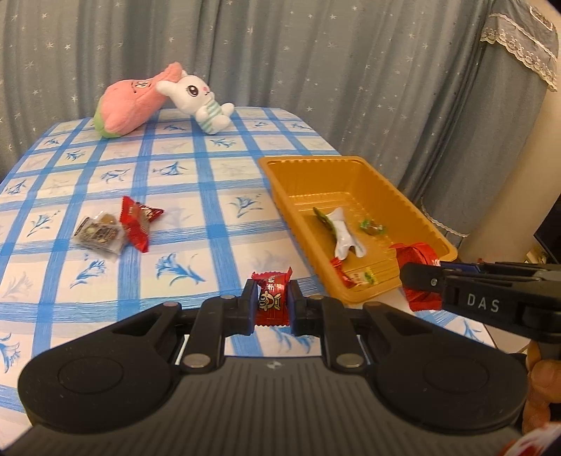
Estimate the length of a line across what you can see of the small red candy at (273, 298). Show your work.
Real size: about 3.2 cm
Opposite edges: (271, 271), (276, 325)
Size in the image = sqrt((276 - 271)^2 + (325 - 271)^2) = 54 px
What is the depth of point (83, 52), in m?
0.510
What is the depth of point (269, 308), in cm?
13.8
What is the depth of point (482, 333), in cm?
27.7
